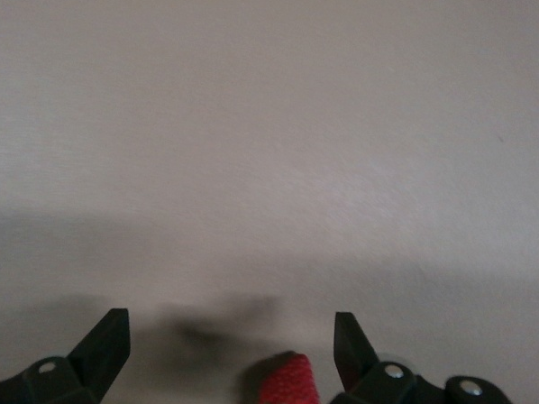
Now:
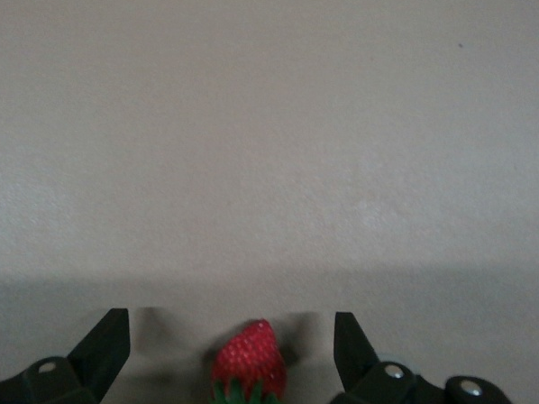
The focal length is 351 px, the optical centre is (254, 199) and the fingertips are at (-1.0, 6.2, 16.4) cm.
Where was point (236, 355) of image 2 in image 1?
[284, 386]
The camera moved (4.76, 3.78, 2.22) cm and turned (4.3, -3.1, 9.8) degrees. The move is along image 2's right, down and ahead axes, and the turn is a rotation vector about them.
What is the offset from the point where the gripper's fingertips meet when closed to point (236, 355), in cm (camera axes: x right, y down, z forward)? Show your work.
Same point in image 1: (284, 386)
Lens distortion: small
With the camera's turn undone = (284, 386) rotated by (-4.3, 3.1, -9.8) degrees = (340, 413)
Disparity in x = 340 − 236 = 104 px
Pixels from centre = 340 − 254 = 86 px
Depth = (focal length × move right − pixels from centre × move ahead) ÷ disparity = (351 × 4.76 − 86 × 2.22) ÷ 104 = (1670.76 − 190.92) ÷ 104 = 1479.84 ÷ 104 = 14.2 cm
Right of the camera = (x − centre x) × depth ÷ focal length = (236 − 254) × 14.2 ÷ 351 = -0.7 cm
Down from the camera = (y − centre y) × depth ÷ focal length = (355 − 199) × 14.2 ÷ 351 = 6.3 cm
Offset = (right, down, depth) − fingertips = (-0.7, 6.3, 14.2) − (-1.0, 6.2, 16.4) = (0.3, 0.1, -2.2) cm
Would closing now pinch that exact spot? yes
